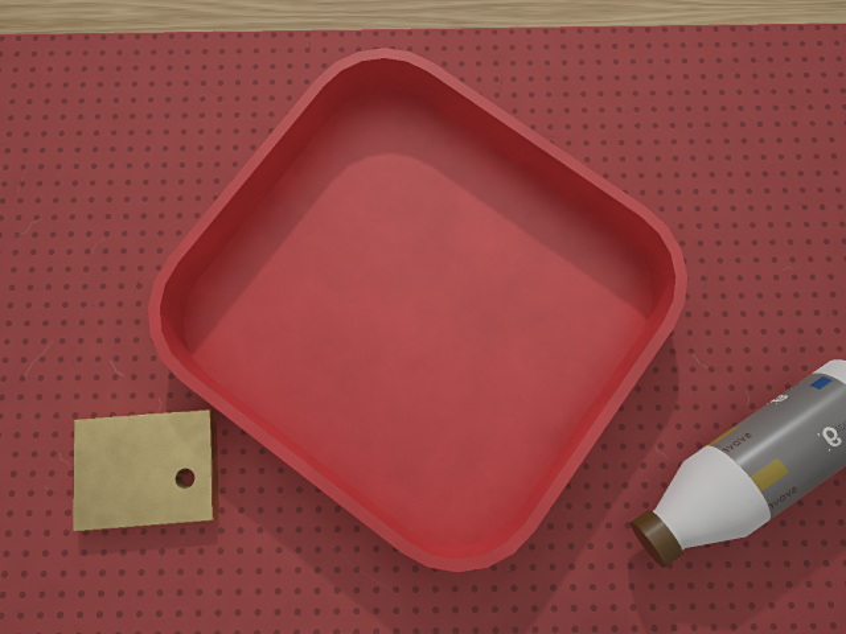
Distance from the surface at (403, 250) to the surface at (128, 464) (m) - 0.219 m
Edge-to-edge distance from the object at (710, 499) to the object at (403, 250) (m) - 0.047 m
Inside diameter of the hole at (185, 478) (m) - 0.012 m
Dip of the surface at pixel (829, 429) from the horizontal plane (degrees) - 6°
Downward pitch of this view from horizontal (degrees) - 80°
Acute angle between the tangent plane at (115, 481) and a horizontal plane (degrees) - 0°
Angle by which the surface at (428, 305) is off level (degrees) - 0°
